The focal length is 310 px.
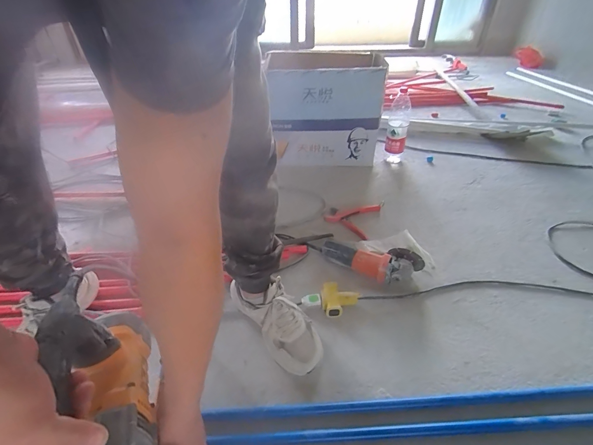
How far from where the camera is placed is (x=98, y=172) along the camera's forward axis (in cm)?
134.6

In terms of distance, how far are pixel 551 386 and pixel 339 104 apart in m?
1.088

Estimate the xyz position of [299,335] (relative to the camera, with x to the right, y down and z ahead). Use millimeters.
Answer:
(7, 246, 668)

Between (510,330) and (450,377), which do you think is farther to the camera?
(510,330)

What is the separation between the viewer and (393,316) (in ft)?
2.494

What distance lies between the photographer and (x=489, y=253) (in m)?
0.944

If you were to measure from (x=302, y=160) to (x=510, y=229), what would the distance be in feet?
2.742

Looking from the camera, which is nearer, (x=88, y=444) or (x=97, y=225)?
(x=88, y=444)

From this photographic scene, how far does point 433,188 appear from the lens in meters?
1.270

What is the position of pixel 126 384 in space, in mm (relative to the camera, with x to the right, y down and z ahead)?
(-192, 183, 347)

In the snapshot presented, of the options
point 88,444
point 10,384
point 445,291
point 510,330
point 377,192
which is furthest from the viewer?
point 377,192

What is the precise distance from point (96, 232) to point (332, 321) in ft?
2.722

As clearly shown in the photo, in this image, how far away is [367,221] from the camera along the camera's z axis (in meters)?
1.081

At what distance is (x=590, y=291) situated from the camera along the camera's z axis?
0.815m

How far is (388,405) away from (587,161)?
1700 mm

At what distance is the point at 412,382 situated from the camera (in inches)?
25.08

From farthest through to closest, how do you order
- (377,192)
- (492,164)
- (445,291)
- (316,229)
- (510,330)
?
(492,164) > (377,192) > (316,229) > (445,291) > (510,330)

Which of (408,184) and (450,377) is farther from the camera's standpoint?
(408,184)

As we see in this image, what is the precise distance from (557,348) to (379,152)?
3.246 feet

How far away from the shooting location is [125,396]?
1.096 ft

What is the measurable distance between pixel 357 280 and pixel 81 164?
1287mm

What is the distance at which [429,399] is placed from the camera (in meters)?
0.604

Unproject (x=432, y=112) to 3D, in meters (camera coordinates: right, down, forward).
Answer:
(0.908, -0.732, 2.044)
